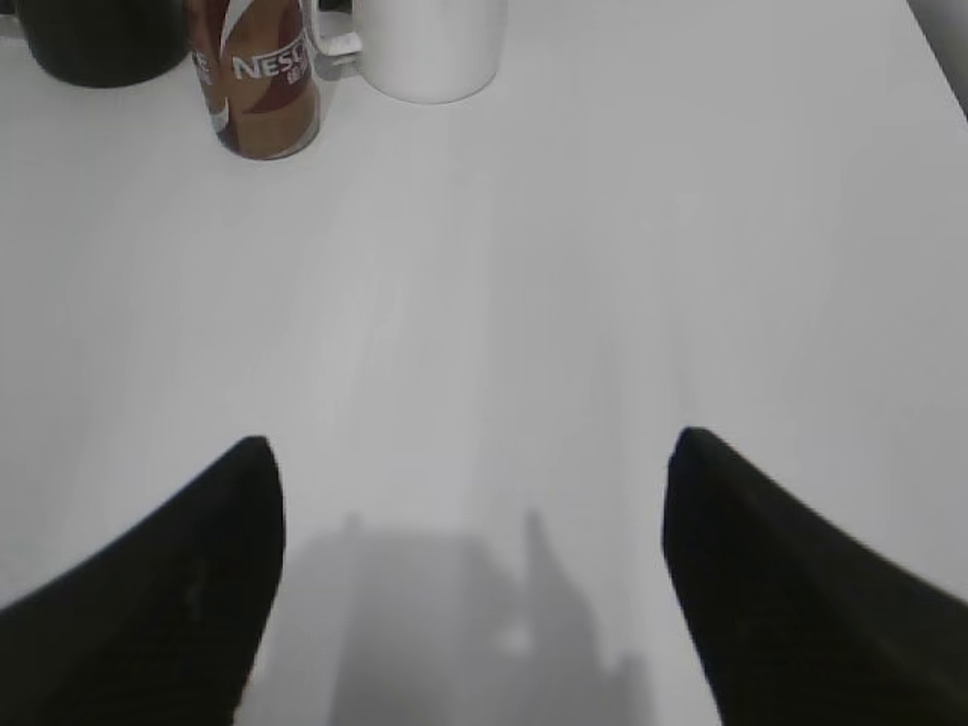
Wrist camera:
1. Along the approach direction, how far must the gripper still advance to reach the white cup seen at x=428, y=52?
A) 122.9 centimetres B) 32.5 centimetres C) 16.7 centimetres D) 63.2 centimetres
B)
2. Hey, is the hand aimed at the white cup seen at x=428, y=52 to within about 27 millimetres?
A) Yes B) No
B)
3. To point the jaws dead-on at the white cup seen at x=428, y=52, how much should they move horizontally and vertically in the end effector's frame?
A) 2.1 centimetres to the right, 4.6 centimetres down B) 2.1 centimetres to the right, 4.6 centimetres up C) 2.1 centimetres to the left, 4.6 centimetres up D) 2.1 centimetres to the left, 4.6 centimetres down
C)
